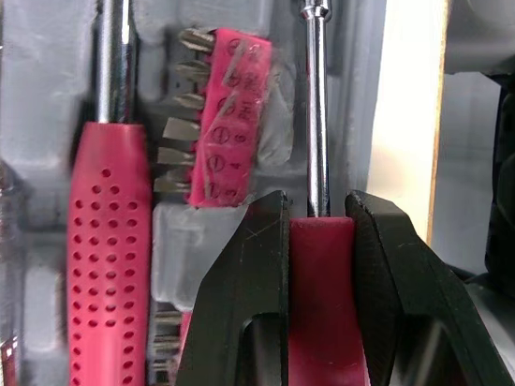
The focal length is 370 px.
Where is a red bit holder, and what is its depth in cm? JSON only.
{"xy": [228, 114], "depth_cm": 10.2}
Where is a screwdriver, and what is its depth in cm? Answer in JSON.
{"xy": [313, 91], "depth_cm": 10.2}
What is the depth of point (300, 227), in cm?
8.5
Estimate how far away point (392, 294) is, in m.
0.062
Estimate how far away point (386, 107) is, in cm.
12.9
